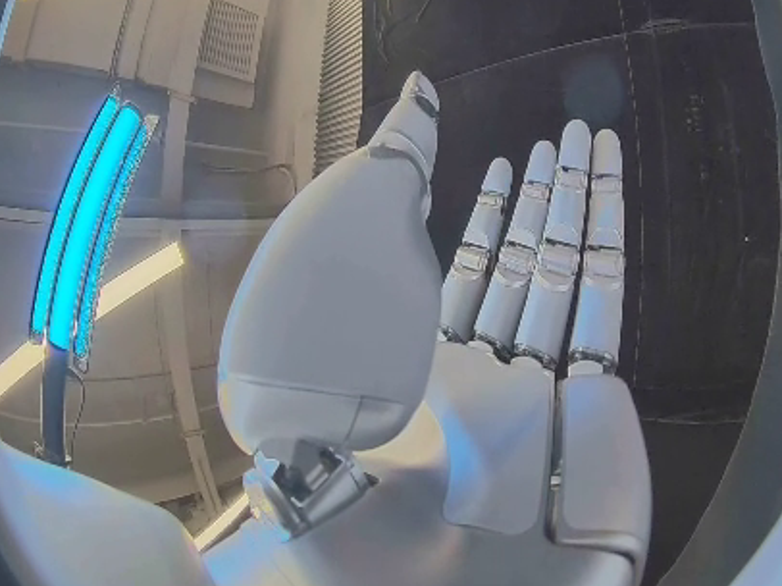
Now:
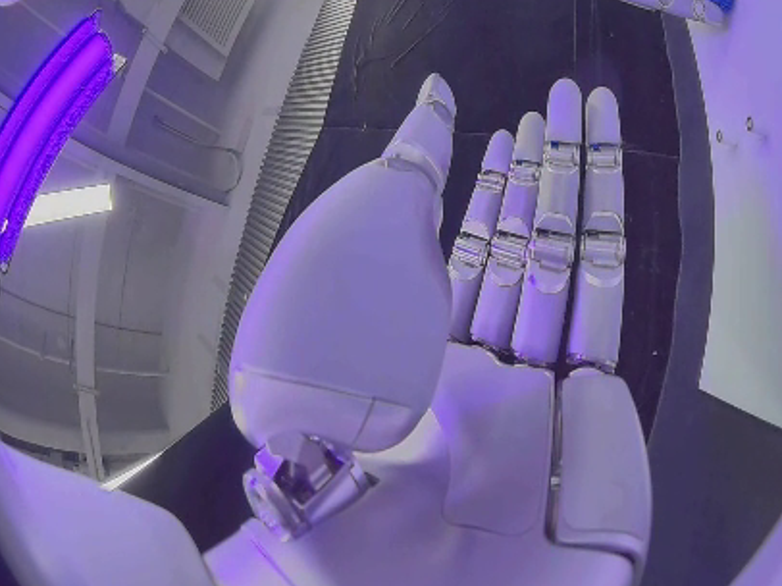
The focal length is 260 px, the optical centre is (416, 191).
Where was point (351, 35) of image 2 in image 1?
[368, 8]
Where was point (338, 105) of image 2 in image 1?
[372, 81]
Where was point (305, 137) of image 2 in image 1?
[348, 125]
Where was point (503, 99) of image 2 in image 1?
[543, 11]
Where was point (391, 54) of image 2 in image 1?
[414, 9]
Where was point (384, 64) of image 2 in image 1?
[409, 22]
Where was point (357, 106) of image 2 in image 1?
[393, 74]
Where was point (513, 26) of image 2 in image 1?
out of view
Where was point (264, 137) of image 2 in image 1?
[310, 140]
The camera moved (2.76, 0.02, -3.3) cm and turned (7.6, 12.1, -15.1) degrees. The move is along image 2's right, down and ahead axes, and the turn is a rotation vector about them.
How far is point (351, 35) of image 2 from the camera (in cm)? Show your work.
Match in image 1: (368, 8)
Lens distortion: too large to triangulate
Estimated depth ≈ 122.3 cm
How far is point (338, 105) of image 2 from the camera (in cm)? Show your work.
Match in image 1: (372, 81)
Lens distortion: too large to triangulate
Estimated depth ≈ 112.9 cm
